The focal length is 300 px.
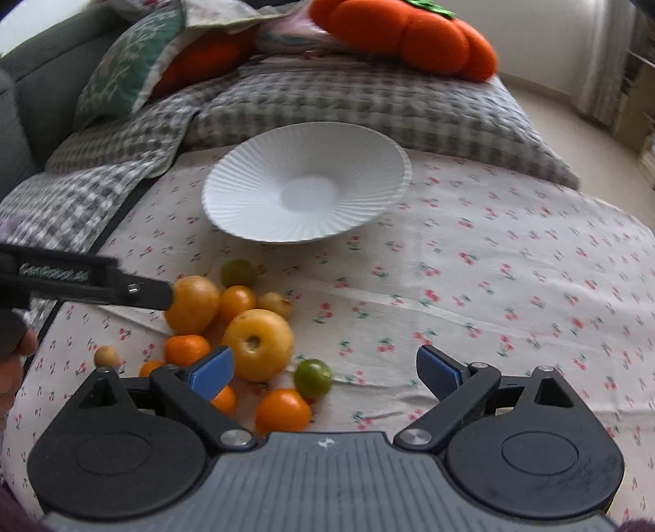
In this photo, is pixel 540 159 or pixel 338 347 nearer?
pixel 338 347

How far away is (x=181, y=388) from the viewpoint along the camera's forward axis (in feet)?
0.244

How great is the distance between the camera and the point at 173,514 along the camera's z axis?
3.3 cm

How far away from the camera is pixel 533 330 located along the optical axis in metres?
0.221

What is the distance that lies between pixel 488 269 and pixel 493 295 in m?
0.028

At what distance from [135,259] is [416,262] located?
1.045ft

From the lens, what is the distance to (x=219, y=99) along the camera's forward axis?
0.412m

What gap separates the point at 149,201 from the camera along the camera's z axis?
1.241 ft

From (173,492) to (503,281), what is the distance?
291mm

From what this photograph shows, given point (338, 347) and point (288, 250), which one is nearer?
point (338, 347)

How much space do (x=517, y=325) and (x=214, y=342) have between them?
263 mm

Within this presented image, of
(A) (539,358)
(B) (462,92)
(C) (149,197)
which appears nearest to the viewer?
(A) (539,358)

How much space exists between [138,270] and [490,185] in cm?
43.0

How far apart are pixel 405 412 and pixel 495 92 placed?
46.1 centimetres

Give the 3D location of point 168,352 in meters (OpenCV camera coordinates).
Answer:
(-0.126, 0.060, 0.217)

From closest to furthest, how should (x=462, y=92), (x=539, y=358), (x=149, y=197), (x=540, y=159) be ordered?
(x=539, y=358), (x=540, y=159), (x=462, y=92), (x=149, y=197)

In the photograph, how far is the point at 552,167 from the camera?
1.013ft

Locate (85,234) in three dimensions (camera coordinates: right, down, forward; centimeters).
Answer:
(-31.8, -5.7, 30.8)

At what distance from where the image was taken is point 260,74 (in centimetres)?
43.8

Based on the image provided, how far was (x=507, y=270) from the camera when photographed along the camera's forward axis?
10.17 inches

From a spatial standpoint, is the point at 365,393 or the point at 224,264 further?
the point at 224,264

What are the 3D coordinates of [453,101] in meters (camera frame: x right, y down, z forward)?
(0.172, -0.238, 0.335)

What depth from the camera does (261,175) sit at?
338mm
